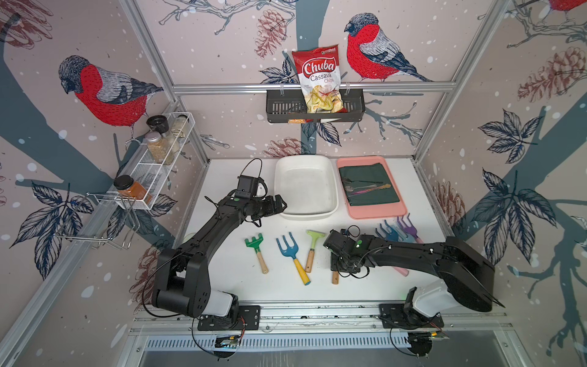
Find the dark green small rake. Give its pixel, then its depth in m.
(255, 243), 0.920 m
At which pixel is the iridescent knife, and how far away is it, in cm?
(387, 185), 110.0 cm
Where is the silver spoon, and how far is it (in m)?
(348, 188), 1.069 m
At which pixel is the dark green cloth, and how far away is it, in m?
(376, 172), 1.153 m
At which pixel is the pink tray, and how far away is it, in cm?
(384, 210), 101.4 cm
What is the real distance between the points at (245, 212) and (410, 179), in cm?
88.4
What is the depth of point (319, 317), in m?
0.761
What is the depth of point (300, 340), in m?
0.712
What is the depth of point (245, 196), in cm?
68.2
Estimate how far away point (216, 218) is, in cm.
55.6
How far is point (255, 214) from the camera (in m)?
0.742
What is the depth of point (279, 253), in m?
0.896
